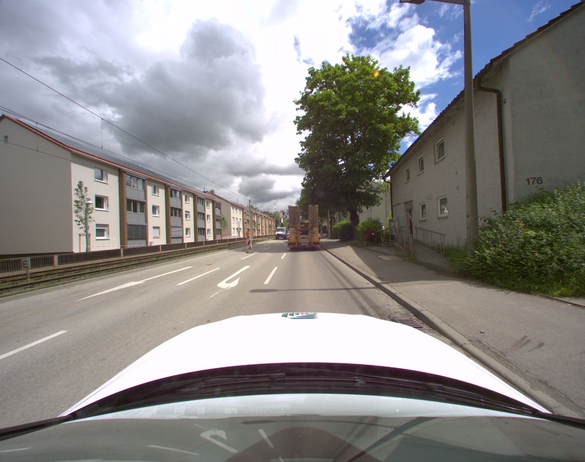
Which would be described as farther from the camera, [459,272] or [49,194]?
[49,194]

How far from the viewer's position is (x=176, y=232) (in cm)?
3057

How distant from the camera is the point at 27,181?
1809 cm

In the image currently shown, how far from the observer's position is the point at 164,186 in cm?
2903

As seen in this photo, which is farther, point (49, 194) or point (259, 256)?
point (49, 194)

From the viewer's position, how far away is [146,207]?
988 inches

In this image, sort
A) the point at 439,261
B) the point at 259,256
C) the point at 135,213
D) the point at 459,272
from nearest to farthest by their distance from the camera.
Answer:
1. the point at 459,272
2. the point at 439,261
3. the point at 259,256
4. the point at 135,213

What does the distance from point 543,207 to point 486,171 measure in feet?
8.86

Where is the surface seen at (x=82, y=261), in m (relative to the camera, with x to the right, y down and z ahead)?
(-12.82, 1.87, 13.08)

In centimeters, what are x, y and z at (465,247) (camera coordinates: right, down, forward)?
(472, 49, 613)

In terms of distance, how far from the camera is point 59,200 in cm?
1784

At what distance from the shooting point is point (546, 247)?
4.53 m

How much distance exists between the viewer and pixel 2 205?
59.8ft

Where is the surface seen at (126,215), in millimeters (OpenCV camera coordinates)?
(-17402, -1379, 22326)

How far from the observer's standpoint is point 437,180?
11.0 m

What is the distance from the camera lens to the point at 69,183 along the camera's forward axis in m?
17.8

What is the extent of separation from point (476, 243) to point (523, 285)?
4.96ft

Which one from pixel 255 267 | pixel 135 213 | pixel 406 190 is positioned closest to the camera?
pixel 255 267

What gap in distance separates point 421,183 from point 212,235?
38126mm

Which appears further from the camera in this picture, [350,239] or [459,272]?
[350,239]

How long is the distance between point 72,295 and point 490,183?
1281 cm

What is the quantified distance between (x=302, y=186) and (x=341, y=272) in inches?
582

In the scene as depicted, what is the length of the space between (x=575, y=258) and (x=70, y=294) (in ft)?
38.1
